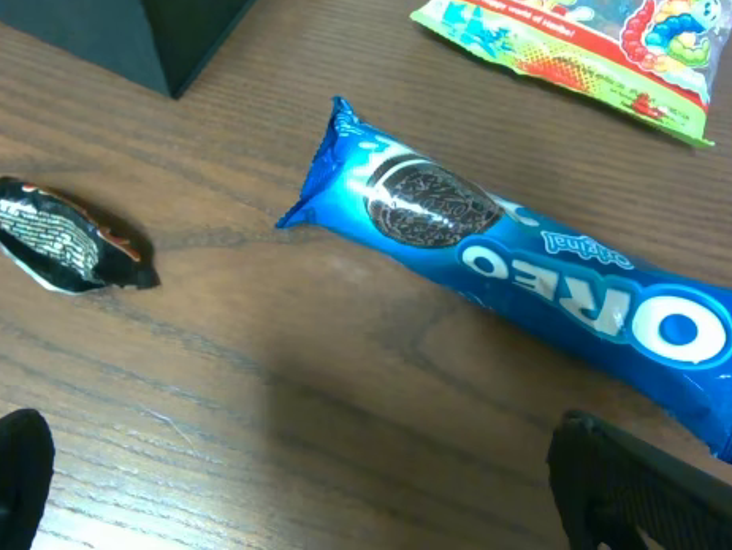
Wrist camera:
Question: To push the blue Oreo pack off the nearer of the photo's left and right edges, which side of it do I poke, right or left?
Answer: left

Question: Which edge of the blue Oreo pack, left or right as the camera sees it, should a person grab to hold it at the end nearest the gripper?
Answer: left

